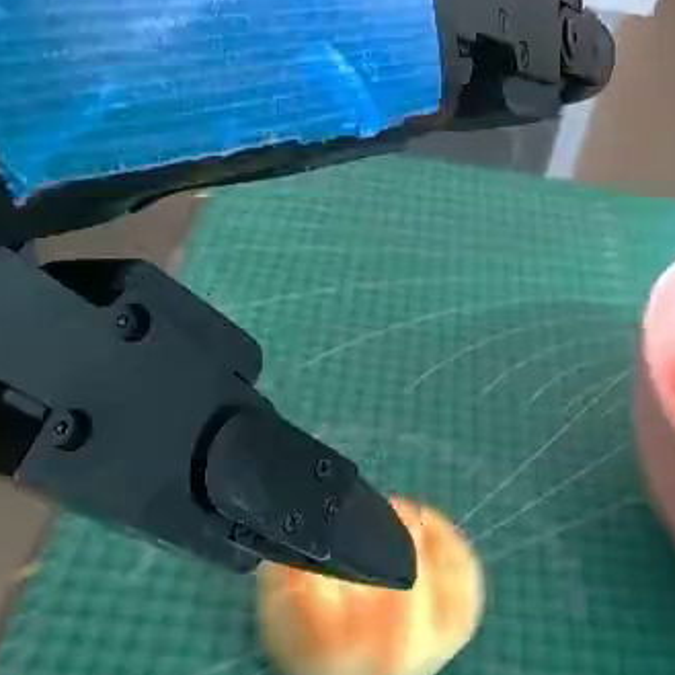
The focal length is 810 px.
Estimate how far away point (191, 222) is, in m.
0.472
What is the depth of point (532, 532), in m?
0.352
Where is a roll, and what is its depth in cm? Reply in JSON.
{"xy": [380, 604], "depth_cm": 25.7}
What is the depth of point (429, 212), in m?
0.529
